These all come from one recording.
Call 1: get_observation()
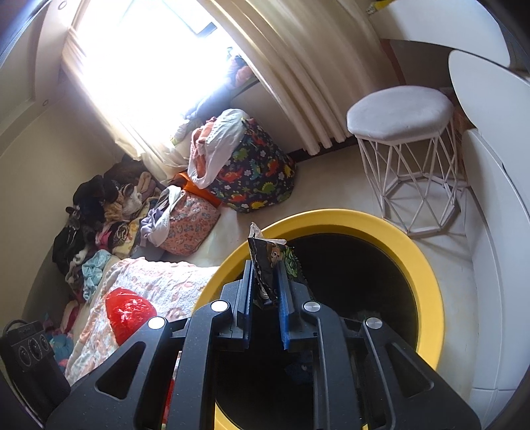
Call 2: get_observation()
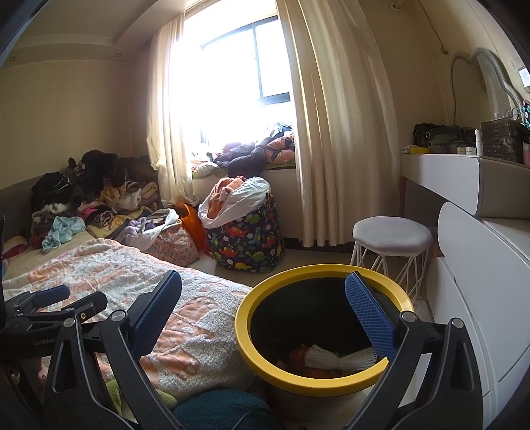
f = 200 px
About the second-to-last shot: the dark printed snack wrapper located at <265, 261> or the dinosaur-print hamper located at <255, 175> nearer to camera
the dark printed snack wrapper

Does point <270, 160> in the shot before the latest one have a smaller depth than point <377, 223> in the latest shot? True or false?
false

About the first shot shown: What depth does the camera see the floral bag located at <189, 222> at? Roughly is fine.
1414 millimeters

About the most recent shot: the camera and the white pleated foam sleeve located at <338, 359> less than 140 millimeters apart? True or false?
false

